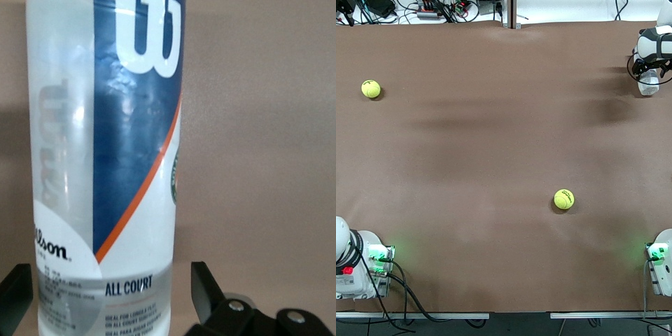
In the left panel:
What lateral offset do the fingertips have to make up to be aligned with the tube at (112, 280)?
0.3 centimeters to the right
